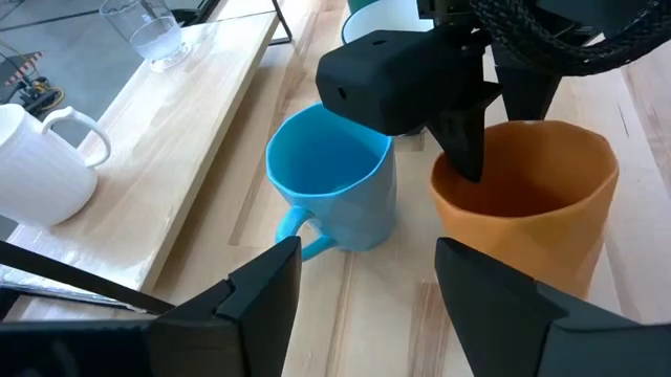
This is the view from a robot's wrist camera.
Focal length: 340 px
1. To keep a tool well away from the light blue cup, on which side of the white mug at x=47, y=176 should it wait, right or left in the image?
left
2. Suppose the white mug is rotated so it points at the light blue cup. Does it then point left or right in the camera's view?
right
